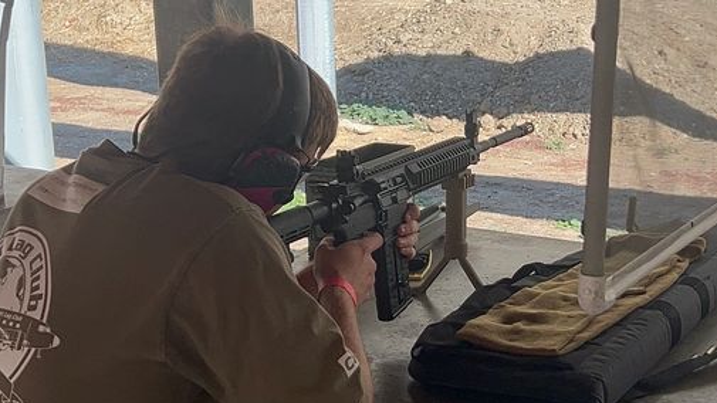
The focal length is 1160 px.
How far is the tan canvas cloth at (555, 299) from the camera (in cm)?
152.6
